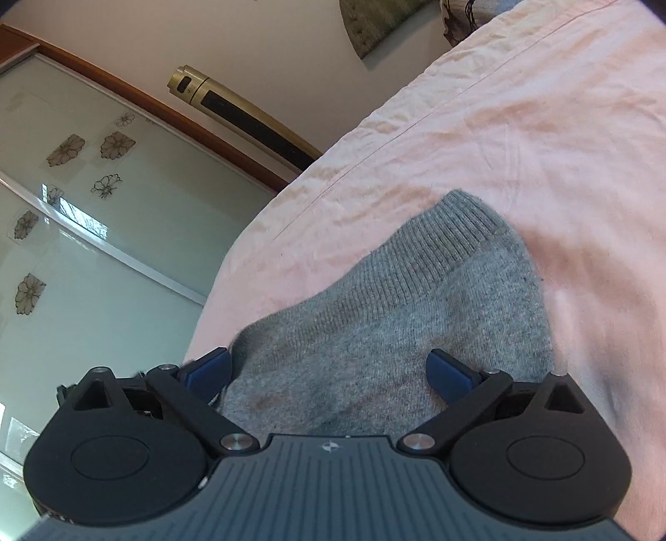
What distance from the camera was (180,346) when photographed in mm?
874

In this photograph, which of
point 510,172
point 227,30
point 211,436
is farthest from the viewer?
point 227,30

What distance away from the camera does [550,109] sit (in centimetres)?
15.3

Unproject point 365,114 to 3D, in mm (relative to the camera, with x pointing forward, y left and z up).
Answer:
(1158, -153, 687)

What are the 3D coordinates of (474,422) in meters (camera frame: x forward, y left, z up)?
(0.066, -0.037, -0.036)

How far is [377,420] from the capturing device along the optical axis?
0.476 feet

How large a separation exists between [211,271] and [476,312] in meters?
1.073

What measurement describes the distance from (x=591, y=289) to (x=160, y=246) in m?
1.138

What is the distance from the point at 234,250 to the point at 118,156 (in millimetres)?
812

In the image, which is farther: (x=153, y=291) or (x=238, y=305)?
(x=153, y=291)

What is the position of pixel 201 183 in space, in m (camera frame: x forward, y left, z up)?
(1.235, 0.558, 0.420)

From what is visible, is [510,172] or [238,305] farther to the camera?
[238,305]

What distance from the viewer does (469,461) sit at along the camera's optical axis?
0.049 metres

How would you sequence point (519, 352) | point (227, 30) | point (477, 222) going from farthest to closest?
point (227, 30), point (477, 222), point (519, 352)

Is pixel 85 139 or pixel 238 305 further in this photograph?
pixel 85 139

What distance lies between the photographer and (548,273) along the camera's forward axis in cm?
12.4

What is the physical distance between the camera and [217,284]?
69.3cm

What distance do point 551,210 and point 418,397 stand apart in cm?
12.2

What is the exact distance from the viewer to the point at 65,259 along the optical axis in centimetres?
70.0

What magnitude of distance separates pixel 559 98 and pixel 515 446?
9.06 inches

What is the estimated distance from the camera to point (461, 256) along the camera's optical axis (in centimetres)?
14.6

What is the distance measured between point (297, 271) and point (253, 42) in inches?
44.07

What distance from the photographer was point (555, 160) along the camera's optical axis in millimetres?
140
